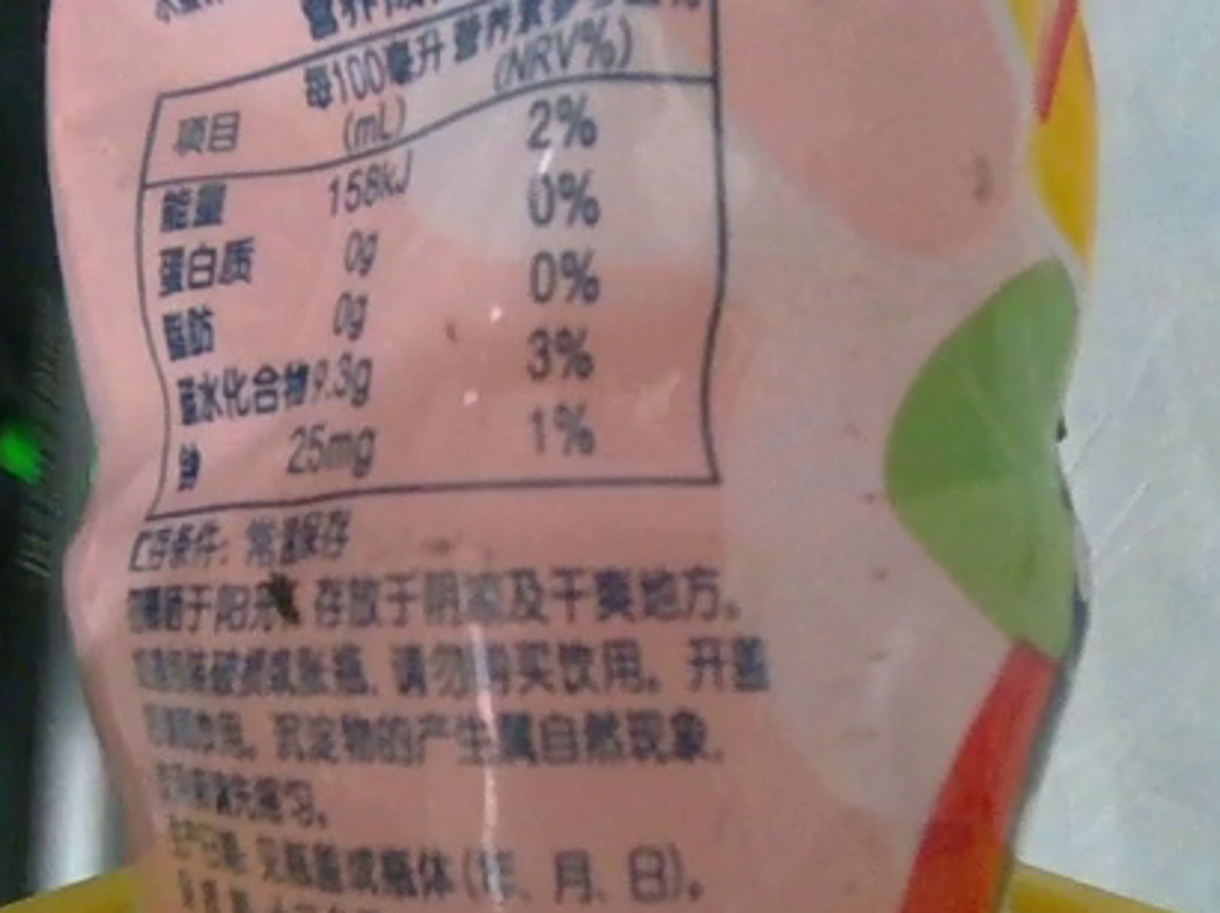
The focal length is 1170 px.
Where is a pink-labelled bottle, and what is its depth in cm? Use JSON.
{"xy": [495, 504], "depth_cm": 5.8}
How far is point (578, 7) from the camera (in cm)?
6.1
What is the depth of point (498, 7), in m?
0.06
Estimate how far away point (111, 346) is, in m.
0.07
